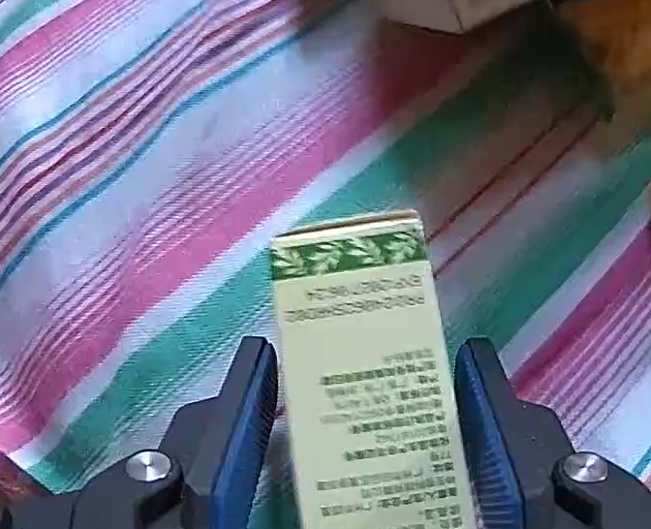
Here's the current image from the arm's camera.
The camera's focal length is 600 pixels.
Operator: How far off is point (433, 108) from point (289, 256), in centimeters?
Robot: 6.6
Operator: Verify: point (521, 233) has smaller depth from the camera than point (289, 256).
Robot: No
Operator: How far from the camera would you say point (238, 526) is, in centimeters?
Robot: 8.8
Operator: Between point (532, 61) and point (23, 16), how much farther out is the latter, in centimeters?
Robot: 2.4
Operator: From the viewpoint of this shot, is point (433, 108) under 7 centimetres away?
Robot: No
Operator: What's the camera's distance to point (583, 176), in centimeters?
Robot: 14.5
Operator: Give me the direct distance from point (238, 526) to point (521, 233). Answer in centimeters.
Robot: 9.6
